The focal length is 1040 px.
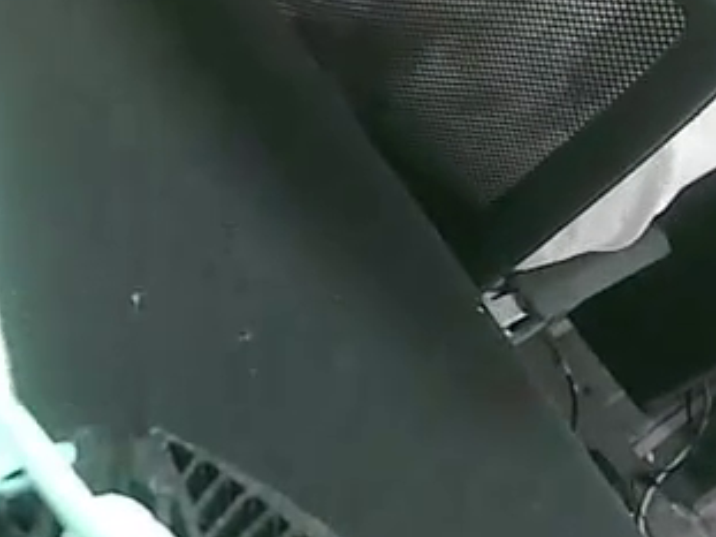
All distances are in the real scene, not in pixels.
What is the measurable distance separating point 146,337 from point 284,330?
2.64 inches

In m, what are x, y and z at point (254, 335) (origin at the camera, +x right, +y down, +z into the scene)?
(-0.042, 0.027, 0.429)

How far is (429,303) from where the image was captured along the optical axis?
50.5cm

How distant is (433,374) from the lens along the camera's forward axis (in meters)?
0.48

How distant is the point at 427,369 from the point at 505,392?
45mm

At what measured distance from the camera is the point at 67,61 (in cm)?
44.8

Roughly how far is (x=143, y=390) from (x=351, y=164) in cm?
18.8

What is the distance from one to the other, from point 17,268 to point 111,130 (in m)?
0.09

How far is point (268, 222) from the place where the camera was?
469mm

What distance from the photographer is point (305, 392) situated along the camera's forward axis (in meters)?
0.43

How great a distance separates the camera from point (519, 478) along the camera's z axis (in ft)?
1.57

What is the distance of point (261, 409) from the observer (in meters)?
0.41

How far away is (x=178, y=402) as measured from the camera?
389 mm

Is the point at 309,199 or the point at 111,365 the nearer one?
the point at 111,365

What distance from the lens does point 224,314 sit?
425mm

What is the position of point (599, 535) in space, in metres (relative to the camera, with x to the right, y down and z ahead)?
(0.108, 0.121, 0.489)

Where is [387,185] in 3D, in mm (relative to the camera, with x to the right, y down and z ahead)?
(15, -41, 533)

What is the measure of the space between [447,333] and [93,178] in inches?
7.20

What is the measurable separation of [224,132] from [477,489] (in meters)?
0.20
